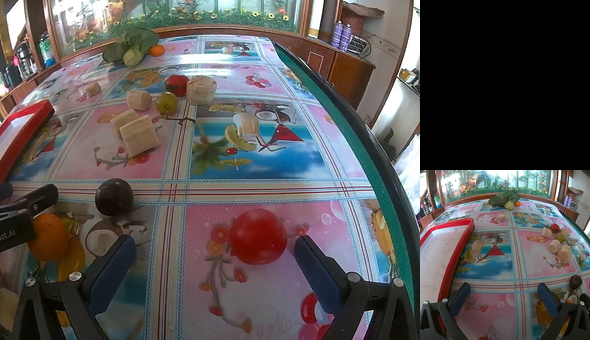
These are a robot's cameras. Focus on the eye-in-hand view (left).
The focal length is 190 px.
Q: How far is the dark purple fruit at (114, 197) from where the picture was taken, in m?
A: I'd say 0.110 m.
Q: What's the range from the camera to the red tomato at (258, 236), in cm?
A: 8.9 cm, roughly.
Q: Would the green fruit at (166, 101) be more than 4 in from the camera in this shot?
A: Yes
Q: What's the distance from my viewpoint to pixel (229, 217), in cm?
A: 12.1 cm.
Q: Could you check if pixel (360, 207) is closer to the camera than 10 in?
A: Yes
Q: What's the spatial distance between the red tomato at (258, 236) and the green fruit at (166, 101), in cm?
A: 15.9 cm
